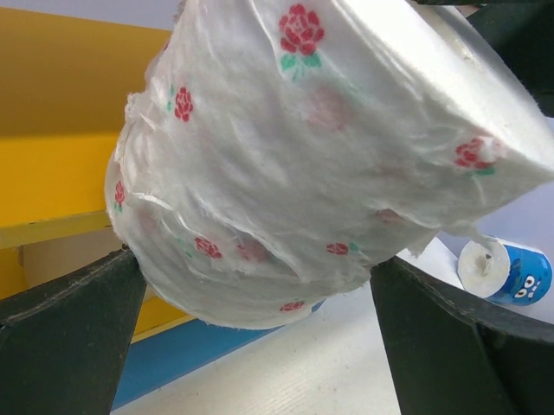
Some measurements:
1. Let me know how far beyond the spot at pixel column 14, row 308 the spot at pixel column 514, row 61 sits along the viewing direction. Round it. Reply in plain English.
7 cm farther.
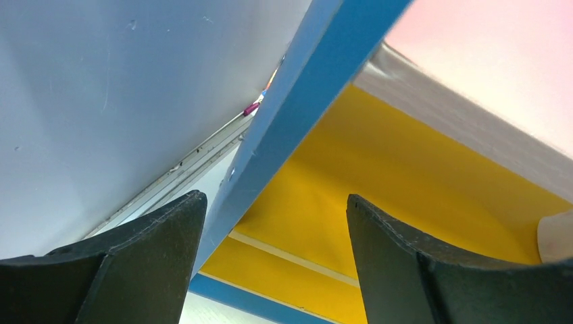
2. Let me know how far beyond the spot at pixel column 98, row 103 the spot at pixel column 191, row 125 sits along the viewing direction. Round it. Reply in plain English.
19 cm farther.
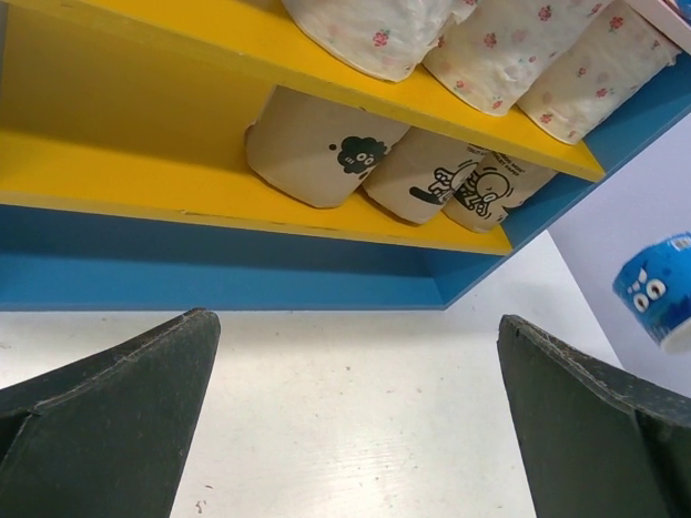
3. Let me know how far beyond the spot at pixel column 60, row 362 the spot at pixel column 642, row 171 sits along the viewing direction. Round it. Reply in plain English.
48 cm farther.
